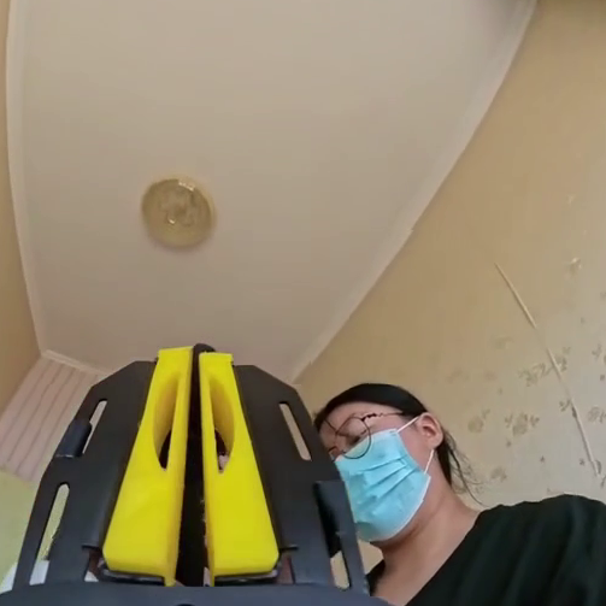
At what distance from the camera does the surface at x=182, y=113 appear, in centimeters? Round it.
It's roughly 155 centimeters from the lens.
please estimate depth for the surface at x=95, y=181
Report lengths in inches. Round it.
Its depth is about 68 inches.
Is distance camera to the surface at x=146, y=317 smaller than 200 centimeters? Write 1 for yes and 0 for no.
0
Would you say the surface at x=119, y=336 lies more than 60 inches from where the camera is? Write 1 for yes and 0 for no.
1
